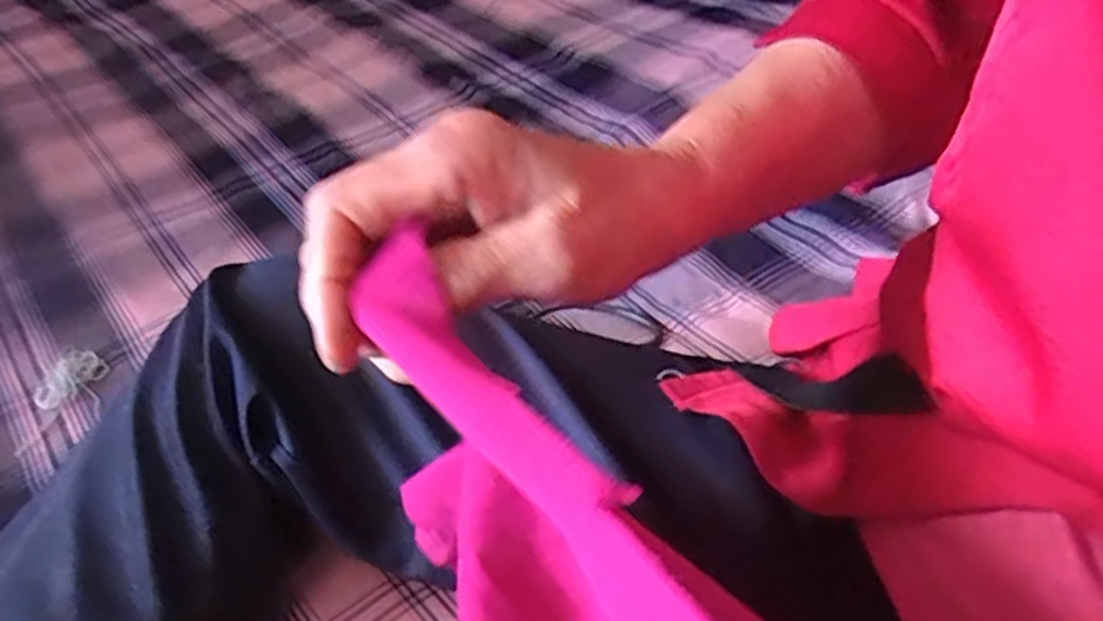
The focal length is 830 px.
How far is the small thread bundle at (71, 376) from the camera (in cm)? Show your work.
Opposite edges: (34, 404), (98, 353)
Physical size ≈ 6.4 cm
Size in pixels = √((98 - 34)² + (404 - 353)²) = 82 px
Distance from the camera = focal length · physical size / size in pixels = 830 · 6.4 / 82 = 64.8 cm
